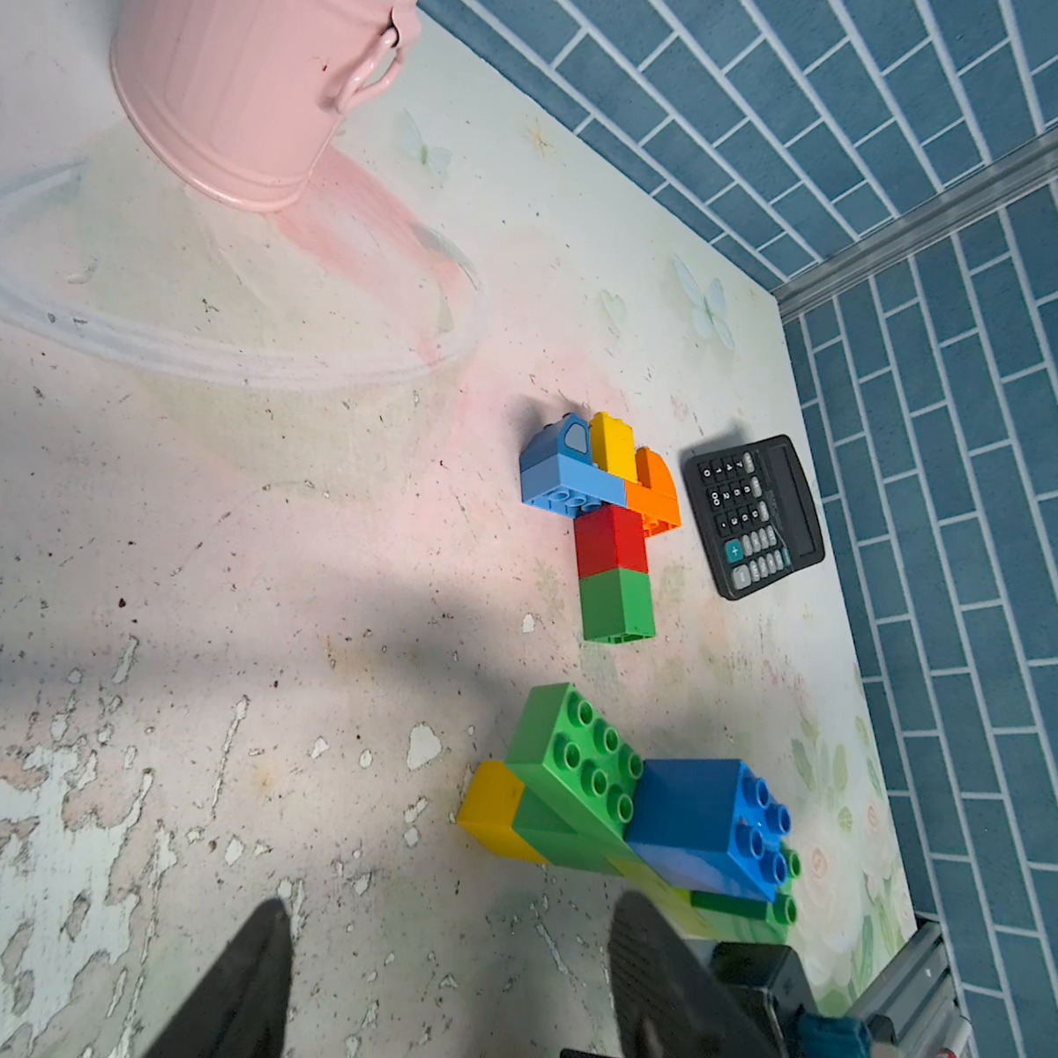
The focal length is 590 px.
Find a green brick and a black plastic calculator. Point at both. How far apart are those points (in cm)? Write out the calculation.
Green brick: at (615, 597), depth ≈ 35.9 cm
Black plastic calculator: at (750, 494), depth ≈ 52.5 cm
Offset across the image ≈ 18.4 cm
Depth offset = 52.5 − 35.9 = 16.6 cm
Straight-line distance = √(offset across the image² + depth offset²) = √(18.4² + 16.6²) = 24.8 cm
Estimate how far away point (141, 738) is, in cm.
21.1
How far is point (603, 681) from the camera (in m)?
0.38
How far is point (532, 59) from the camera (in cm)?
48.4
